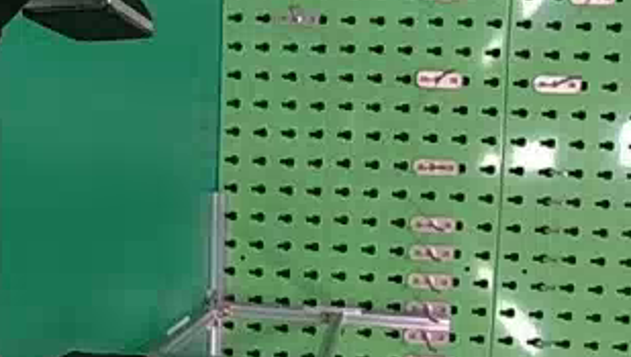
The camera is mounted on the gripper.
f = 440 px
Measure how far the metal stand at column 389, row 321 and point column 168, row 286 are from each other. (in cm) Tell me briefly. About 36 cm, straight-line.
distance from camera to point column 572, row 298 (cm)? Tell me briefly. About 71 cm from the camera.
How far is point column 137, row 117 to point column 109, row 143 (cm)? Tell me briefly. About 7 cm apart.
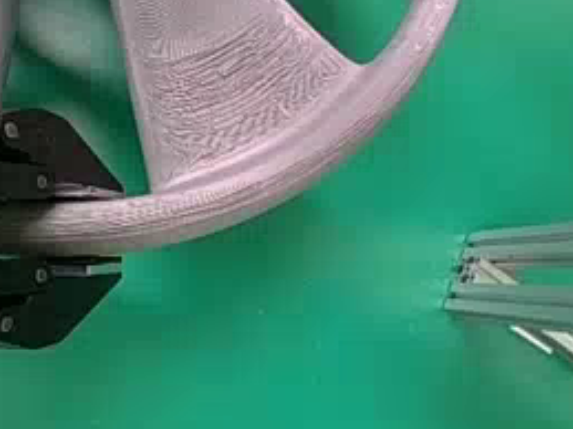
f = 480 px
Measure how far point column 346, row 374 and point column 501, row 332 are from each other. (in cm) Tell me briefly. About 14 cm, straight-line.
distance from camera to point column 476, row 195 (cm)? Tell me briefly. About 35 cm from the camera.
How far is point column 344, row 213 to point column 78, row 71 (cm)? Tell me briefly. About 16 cm apart.
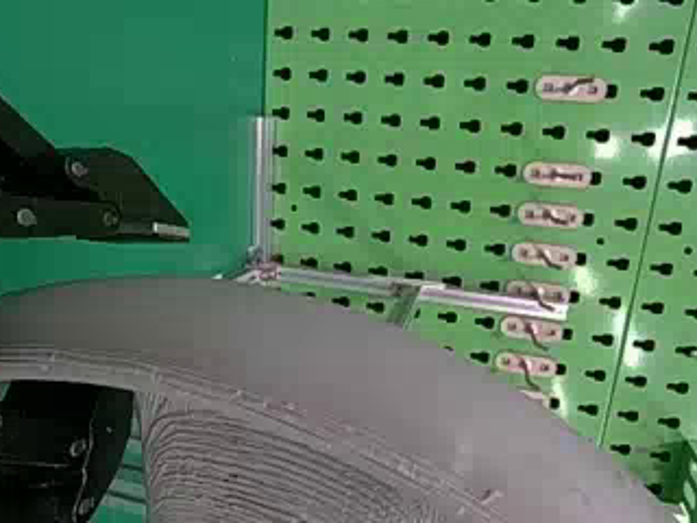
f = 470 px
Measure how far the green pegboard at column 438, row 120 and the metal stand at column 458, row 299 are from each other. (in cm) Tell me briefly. About 23 cm, straight-line.
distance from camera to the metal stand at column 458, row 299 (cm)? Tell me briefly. About 61 cm from the camera.
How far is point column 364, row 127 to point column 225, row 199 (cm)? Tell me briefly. About 20 cm apart.
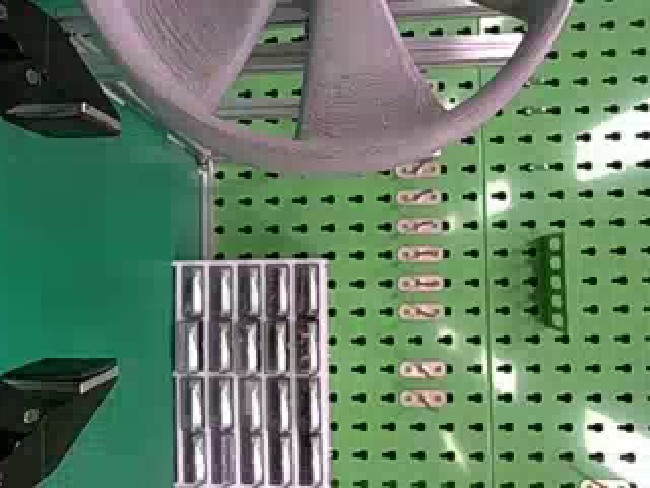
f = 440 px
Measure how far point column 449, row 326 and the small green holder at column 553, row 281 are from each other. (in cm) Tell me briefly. About 18 cm, straight-line.
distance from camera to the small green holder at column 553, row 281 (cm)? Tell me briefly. About 72 cm from the camera.
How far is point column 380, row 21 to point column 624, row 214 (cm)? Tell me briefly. About 71 cm apart.
